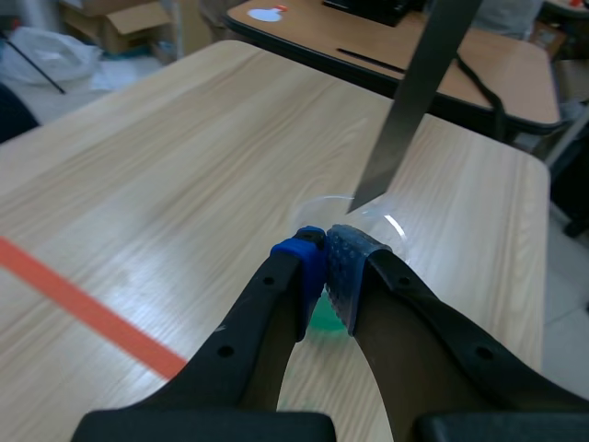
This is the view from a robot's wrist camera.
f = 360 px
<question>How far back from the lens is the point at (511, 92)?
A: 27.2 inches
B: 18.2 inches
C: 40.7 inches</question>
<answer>A</answer>
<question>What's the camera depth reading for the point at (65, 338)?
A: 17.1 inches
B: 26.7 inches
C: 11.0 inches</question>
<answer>C</answer>
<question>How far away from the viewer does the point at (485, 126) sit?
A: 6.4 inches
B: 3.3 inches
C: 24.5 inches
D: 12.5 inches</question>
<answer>C</answer>
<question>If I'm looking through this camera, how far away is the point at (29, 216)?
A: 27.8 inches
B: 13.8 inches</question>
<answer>B</answer>
